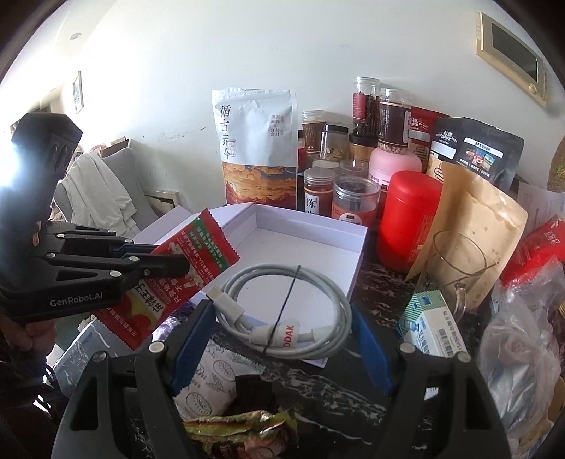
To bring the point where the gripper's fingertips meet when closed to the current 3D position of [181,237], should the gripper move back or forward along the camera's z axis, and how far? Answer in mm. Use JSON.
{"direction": "forward", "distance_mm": 29}

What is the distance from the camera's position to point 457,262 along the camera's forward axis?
0.243 m

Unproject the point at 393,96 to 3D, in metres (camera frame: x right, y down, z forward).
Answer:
(0.196, -0.257, 0.274)

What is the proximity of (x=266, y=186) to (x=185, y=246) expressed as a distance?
271mm

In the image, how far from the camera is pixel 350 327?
0.099 m

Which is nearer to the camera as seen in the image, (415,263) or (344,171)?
(415,263)

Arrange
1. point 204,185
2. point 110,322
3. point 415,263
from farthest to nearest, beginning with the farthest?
point 204,185, point 415,263, point 110,322

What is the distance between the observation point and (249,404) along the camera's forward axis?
19.0 centimetres

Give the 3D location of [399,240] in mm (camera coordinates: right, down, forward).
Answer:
(186, -5, 304)

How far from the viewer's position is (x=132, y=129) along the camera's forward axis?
0.815 meters

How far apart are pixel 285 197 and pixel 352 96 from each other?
0.987ft

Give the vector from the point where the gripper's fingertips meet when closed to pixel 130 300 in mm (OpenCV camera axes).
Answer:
(-117, 7, 5)

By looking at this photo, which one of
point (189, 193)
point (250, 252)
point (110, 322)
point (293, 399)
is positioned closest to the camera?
point (110, 322)

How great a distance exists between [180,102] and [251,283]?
726 mm

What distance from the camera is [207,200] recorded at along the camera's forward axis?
83.1 cm

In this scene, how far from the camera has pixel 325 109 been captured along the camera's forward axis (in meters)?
0.451

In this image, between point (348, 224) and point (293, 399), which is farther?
point (348, 224)

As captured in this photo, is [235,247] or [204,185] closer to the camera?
[235,247]

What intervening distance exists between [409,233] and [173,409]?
1.101ft

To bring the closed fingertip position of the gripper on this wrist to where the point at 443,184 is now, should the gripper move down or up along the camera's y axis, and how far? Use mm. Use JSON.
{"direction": "up", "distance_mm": 112}

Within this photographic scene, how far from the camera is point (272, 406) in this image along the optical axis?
188 mm

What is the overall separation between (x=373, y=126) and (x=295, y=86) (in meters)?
0.224

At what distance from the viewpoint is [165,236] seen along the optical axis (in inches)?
18.45

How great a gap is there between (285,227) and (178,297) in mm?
284

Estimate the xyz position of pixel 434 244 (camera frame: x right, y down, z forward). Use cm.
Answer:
(19.1, 0.0, 22.0)

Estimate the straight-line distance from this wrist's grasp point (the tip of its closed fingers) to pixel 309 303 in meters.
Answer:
0.177

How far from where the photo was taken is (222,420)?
12.6 centimetres
